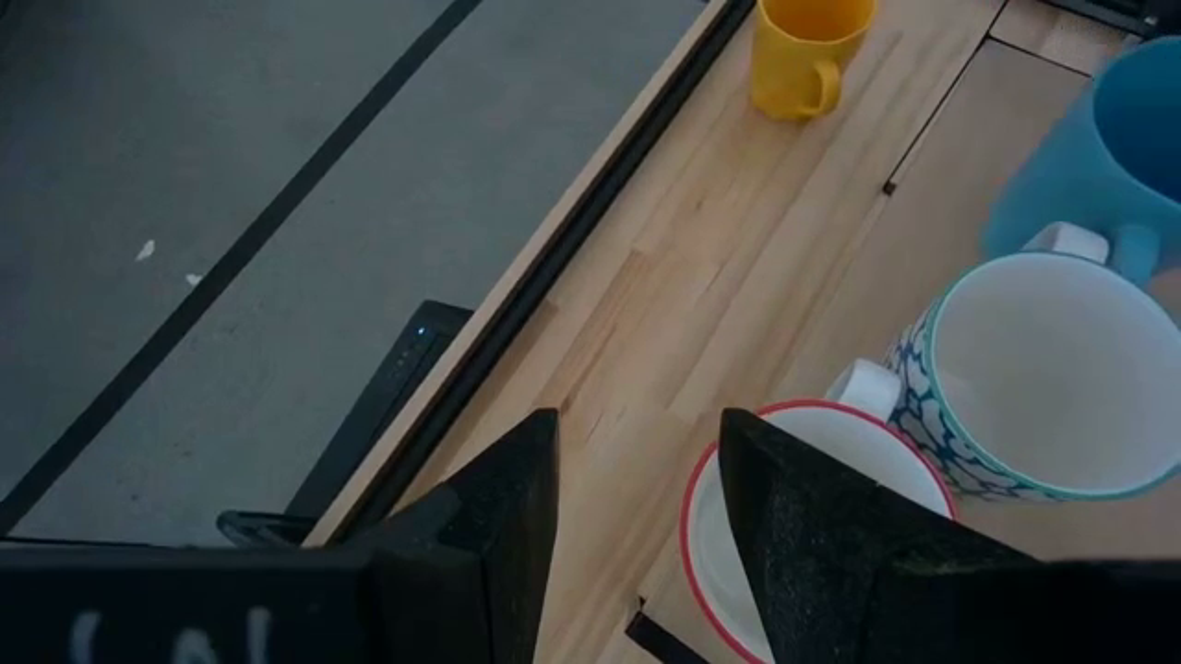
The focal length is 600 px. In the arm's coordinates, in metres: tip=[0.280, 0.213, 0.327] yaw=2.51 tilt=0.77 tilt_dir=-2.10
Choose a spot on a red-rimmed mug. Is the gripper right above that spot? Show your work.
Red-rimmed mug: at (711, 535)
Spot straight below the gripper: (661, 560)
Error right in the picture ≈ 0.017 m
Error up in the picture ≈ -0.008 m, after correcting for the viewing angle (in raw pixels, the point is above the landing spot)
Picture right, in the arm's axes = (cos(yaw), sin(yaw)) = (cos(2.51), sin(2.51)) = (-0.807, 0.590)
Picture up, in the arm's axes = (-sin(yaw), cos(yaw)) = (-0.590, -0.807)
Move = error right · picture right + error up · picture up = 0.017 · (-0.807, 0.590) + (-0.008) · (-0.590, -0.807) = (-0.009, 0.016) m
New position = tip + move = (0.280, 0.213) + (-0.009, 0.016) = (0.271, 0.229) m
Distance to move = √((-0.009)² + 0.016²) = 0.018 m
Lined up (within 0.02 m)? 0.018 < 0.02, so yes
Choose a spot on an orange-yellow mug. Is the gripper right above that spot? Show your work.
Orange-yellow mug: at (809, 45)
Spot straight below the gripper: (661, 560)
Error right in the picture ≈ 0.121 m
Error up in the picture ≈ 0.340 m
Picture right, in the arm's axes = (cos(yaw), sin(yaw)) = (cos(2.51), sin(2.51)) = (-0.807, 0.590)
Picture up, in the arm's axes = (-sin(yaw), cos(yaw)) = (-0.590, -0.807)
Move = error right · picture right + error up · picture up = 0.121 · (-0.807, 0.590) + 0.340 · (-0.590, -0.807) = (-0.298, -0.203) m
New position = tip + move = (0.280, 0.213) + (-0.298, -0.203) = (-0.018, 0.010) m
Distance to move = √((-0.298)² + (-0.203)²) = 0.361 m
Lined up (within 0.02 m)? 0.361 ≥ 0.02, so no
